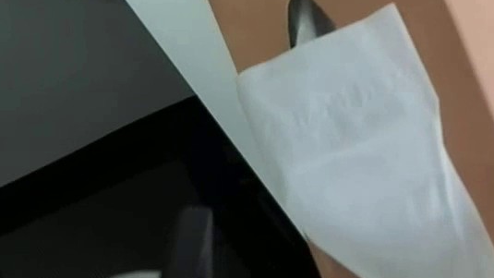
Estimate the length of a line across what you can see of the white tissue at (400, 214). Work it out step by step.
True span ≈ 4.2 cm
Edges: (318, 247), (465, 189)
Apparent span = √((465 − 318)² + (247 − 189)²) = 158 px
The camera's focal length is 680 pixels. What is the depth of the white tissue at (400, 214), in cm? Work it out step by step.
Distance from the camera = focal length × true span ÷ apparent span = 680 × 4.2 ÷ 158 = 18.1 cm
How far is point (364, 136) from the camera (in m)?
0.187
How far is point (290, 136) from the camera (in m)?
0.192
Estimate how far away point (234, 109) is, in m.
0.523
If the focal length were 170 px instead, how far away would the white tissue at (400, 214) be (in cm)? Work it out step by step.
Distance from the camera = focal length × true span ÷ apparent span = 170 × 4.2 ÷ 158 = 4.5 cm
